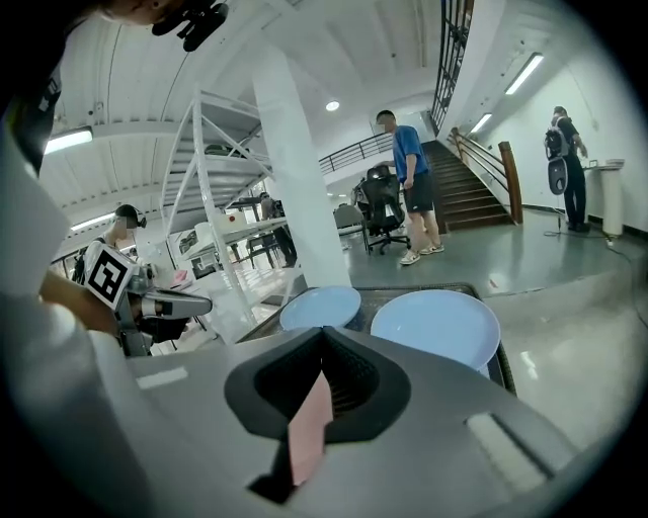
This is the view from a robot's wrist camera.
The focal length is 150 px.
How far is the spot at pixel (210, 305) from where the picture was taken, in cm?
19.8 centimeters

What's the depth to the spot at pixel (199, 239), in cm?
76.5 centimeters

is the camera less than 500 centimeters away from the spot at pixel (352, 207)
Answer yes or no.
yes

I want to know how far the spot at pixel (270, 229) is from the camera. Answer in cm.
129.3 centimeters

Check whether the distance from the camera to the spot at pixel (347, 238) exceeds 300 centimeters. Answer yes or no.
yes

